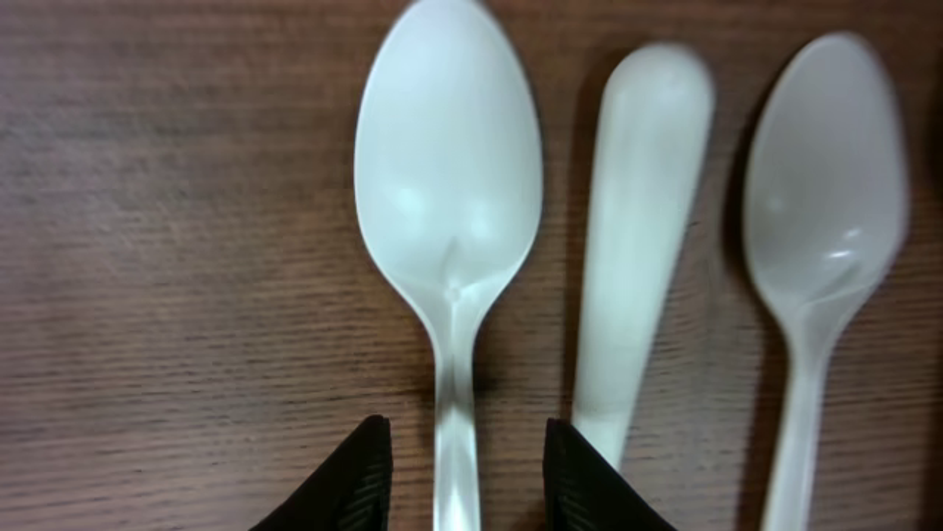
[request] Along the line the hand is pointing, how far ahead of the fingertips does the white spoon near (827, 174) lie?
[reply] Around 3.1 centimeters forward.
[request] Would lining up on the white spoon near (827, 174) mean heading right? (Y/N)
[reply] Y
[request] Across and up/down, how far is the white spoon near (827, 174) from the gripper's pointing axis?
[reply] Move the gripper 7.8 centimeters right and 4.6 centimeters up.
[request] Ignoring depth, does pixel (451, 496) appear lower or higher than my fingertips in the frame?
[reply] Pixel (451, 496) is lower in the frame.
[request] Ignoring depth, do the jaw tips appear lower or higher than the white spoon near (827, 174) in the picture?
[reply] In the picture, the jaw tips appear lower than the white spoon near (827, 174).
